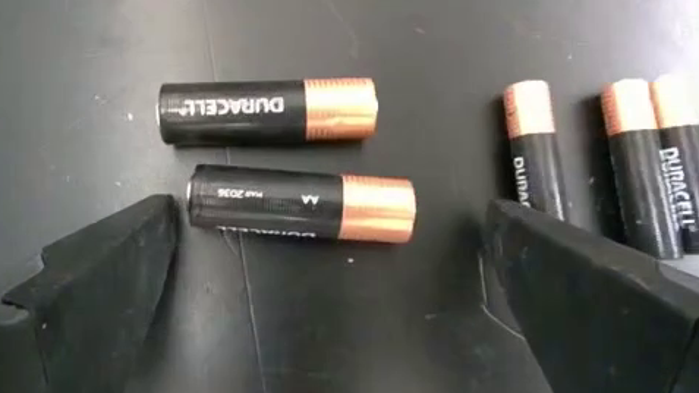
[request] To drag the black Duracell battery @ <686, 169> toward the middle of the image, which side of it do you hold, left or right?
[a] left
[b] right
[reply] a
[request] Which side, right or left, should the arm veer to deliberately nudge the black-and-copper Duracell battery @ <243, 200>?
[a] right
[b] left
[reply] b
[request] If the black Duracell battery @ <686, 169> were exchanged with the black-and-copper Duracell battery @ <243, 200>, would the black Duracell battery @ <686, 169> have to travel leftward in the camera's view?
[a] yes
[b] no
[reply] a
